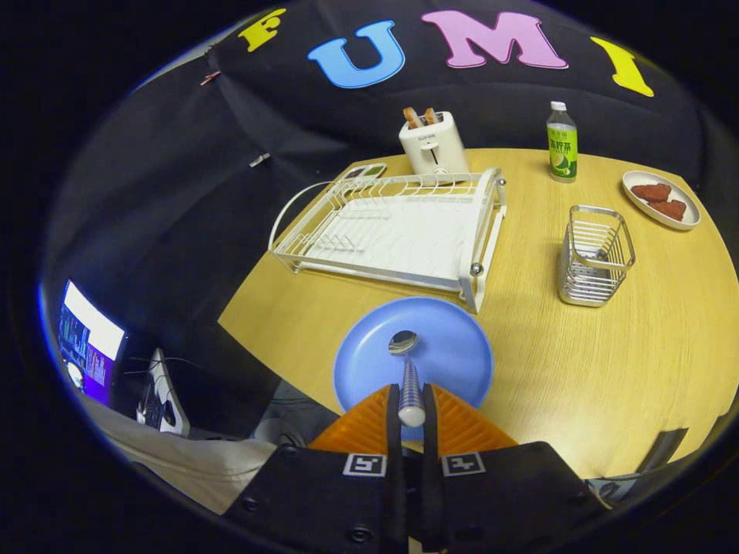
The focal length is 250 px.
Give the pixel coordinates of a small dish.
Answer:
[660, 200]

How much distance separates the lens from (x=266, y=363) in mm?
412

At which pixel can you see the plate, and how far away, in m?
(453, 350), 0.272 m

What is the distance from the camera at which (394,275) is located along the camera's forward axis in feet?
1.077

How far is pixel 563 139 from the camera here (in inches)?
11.74

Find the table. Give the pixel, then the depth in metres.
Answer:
(607, 369), 0.163 metres

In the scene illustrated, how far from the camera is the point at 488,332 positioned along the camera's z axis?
0.902 ft

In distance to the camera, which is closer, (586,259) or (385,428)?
(385,428)

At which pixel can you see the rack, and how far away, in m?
(392, 231), 0.480 m

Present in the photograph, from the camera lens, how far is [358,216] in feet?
1.872

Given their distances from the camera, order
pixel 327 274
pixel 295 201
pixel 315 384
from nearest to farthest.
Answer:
1. pixel 315 384
2. pixel 327 274
3. pixel 295 201

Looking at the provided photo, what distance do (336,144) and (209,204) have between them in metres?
0.544

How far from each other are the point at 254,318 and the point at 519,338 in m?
0.514

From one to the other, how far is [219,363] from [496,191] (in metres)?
1.137

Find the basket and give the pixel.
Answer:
[596, 254]

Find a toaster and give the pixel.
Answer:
[432,142]

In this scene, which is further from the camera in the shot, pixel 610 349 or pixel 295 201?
pixel 295 201

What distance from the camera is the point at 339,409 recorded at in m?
0.296

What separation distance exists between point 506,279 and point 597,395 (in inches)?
8.58

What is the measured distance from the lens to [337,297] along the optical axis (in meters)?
0.437

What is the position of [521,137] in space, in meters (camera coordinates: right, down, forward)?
(0.420, -0.490, 0.535)

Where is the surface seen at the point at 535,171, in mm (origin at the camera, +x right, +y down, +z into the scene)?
(363, -286, 437)

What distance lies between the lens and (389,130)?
0.723 m
